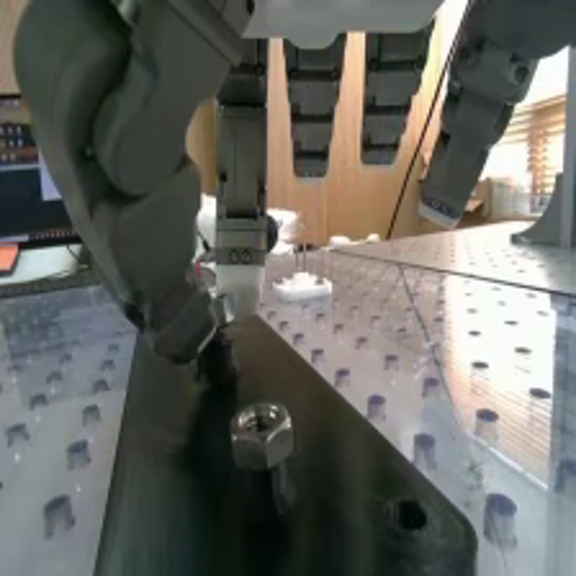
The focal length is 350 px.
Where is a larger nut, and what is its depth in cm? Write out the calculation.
Location: (263, 435)
Edges: (232, 437), (291, 437)
Size in pixels = 291 − 232 = 59 px
Real size ≈ 1.2 cm
Distance from the camera = focal length × real size / size in pixels = 350 × 1.2 / 59 = 7.1 cm
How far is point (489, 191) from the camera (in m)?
2.715
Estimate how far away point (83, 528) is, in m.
0.086
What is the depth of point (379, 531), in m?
0.067
